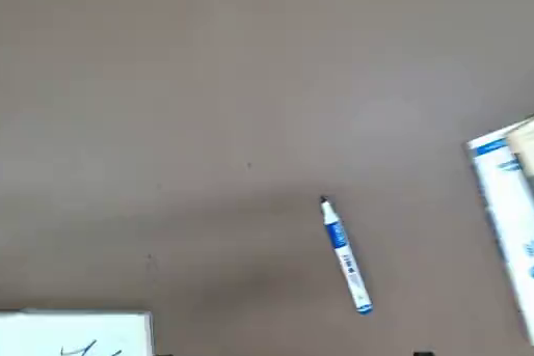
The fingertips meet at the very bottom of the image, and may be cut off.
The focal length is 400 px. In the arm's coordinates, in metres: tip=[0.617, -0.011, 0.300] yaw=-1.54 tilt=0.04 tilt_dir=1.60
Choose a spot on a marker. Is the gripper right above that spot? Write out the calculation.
Marker: pixel (331, 220)
Spot straight below the gripper: (322, 234)
Gap right in the image ≈ 0.011 m
Gap up in the image ≈ 0.017 m
Image right, in the arm's axes = (cos(yaw), sin(yaw)) = (cos(-1.54), sin(-1.54)) = (0.031, -1.000)
Image up, in the arm's axes = (-sin(yaw), cos(yaw)) = (1.000, 0.031)
Move = gap right × image right + gap up × image up = 0.011 × (0.031, -1.000) + 0.017 × (1.000, 0.031) = (0.017, -0.010) m
Target = tip + move = (0.617, -0.011) + (0.017, -0.010) = (0.634, -0.021) m
Length of the move = √(0.017² + (-0.010)²) = 0.01972 m
Lined up (within 0.02 m)? 0.01972 < 0.02, so yes
